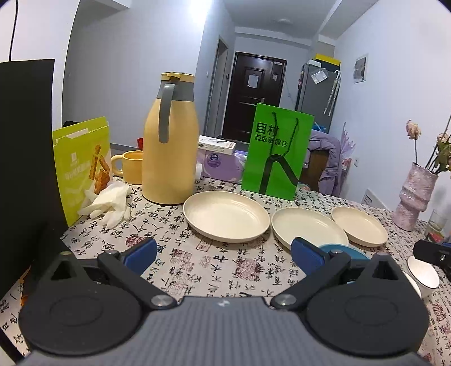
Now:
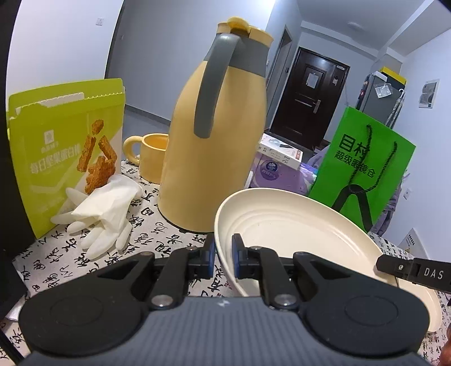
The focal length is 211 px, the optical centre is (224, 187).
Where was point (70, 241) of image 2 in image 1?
[93, 222]
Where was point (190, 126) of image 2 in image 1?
[156, 137]
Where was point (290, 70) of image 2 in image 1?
[230, 76]
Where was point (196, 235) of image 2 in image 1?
[172, 206]
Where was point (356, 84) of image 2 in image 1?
[294, 75]
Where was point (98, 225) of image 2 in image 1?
[109, 210]
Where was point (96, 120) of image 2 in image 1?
[96, 145]
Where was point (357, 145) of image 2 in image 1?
[269, 128]
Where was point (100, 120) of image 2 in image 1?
[98, 145]
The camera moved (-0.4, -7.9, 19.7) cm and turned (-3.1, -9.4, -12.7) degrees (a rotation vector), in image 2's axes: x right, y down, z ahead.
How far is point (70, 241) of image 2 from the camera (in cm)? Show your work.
Same point in image 1: (93, 222)
Lens distortion: too large to triangulate
Estimated depth ≈ 23.4 cm
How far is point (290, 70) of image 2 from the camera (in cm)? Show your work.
Same point in image 1: (230, 76)
Lens distortion: too large to triangulate
Estimated depth ≈ 406.3 cm
